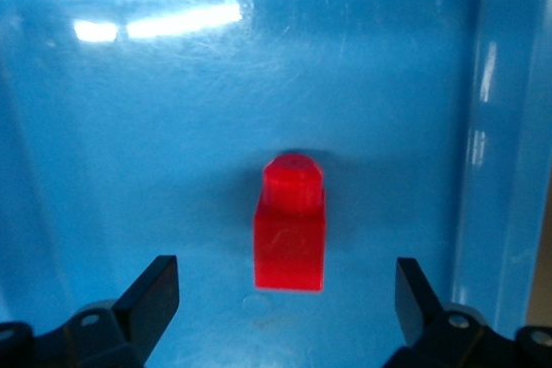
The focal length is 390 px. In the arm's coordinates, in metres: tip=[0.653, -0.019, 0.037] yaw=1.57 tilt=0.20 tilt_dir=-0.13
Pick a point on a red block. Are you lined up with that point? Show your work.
Red block: at (291, 210)
Where the gripper would land: (287, 275)
Gap right in the picture ≈ 0.002 m
Gap up in the picture ≈ 0.028 m
Picture right, in the arm's axes = (cos(yaw), sin(yaw)) = (cos(1.57), sin(1.57)) = (0.001, 1.000)
Picture up, in the arm's axes = (-sin(yaw), cos(yaw)) = (-1.000, 0.001)
Move = gap right × picture right + gap up × picture up = 0.002 × (0.001, 1.000) + 0.028 × (-1.000, 0.001) = (-0.028, 0.002) m
New position = tip + move = (0.653, -0.019) + (-0.028, 0.002) = (0.625, -0.017) m
Length of the move = √((-0.028)² + 0.002²) = 0.028 m
Lined up (within 0.02 m)? 0.028 ≥ 0.02, so no
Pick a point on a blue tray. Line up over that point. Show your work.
Blue tray: at (177, 42)
Where the gripper would land: (287, 275)
Gap right in the picture ≈ -0.047 m
Gap up in the picture ≈ 0.098 m
Picture right, in the arm's axes = (cos(yaw), sin(yaw)) = (cos(1.57), sin(1.57)) = (0.001, 1.000)
Picture up, in the arm's axes = (-sin(yaw), cos(yaw)) = (-1.000, 0.001)
Move = gap right × picture right + gap up × picture up = -0.047 × (0.001, 1.000) + 0.098 × (-1.000, 0.001) = (-0.098, -0.047) m
New position = tip + move = (0.653, -0.019) + (-0.098, -0.047) = (0.555, -0.066) m
Length of the move = √((-0.098)² + (-0.047)²) = 0.109 m
Already lined up (within 0.02 m)? 0.109 ≥ 0.02, so no
